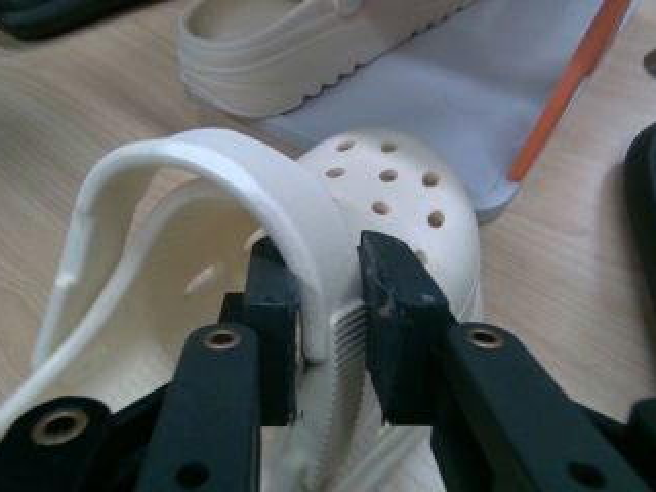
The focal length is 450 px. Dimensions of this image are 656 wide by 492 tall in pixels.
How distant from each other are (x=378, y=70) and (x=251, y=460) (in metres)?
0.297

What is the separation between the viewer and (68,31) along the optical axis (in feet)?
1.241

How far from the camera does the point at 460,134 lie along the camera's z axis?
0.264 m

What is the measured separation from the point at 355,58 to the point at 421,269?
0.794ft

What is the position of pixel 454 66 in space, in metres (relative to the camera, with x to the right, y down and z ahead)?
(0.083, -0.119, 0.303)

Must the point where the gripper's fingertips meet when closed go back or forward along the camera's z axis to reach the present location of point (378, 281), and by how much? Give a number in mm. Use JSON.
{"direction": "back", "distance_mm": 23}

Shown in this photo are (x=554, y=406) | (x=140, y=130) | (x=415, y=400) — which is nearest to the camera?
(x=554, y=406)

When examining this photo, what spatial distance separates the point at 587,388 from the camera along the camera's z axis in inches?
7.54

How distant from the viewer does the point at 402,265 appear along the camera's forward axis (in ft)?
0.304

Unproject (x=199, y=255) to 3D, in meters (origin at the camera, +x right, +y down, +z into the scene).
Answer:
(-0.050, 0.004, 0.169)

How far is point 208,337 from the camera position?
0.071 metres

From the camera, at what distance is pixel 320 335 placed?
0.090m

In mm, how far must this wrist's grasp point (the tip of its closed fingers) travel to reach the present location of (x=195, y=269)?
77

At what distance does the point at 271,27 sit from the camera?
0.244 meters

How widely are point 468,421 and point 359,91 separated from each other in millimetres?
263

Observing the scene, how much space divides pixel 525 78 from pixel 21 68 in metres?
0.387

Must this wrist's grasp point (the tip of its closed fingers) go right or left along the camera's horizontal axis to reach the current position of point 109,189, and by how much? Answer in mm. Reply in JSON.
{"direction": "left", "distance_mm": 61}

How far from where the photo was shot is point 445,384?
0.075 metres

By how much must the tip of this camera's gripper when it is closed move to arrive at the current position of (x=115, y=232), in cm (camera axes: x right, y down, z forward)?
(-6.9, -1.1, 2.9)

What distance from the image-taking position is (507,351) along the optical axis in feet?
0.231

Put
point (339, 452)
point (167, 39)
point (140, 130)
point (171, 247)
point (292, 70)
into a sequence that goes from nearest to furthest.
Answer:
1. point (339, 452)
2. point (171, 247)
3. point (292, 70)
4. point (140, 130)
5. point (167, 39)

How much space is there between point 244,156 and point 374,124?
0.189 meters

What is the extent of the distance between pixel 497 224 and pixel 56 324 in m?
0.209

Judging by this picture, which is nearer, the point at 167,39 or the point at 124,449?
the point at 124,449

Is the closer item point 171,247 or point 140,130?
point 171,247

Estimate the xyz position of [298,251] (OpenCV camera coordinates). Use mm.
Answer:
(-6, 1, 90)

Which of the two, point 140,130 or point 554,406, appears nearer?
point 554,406
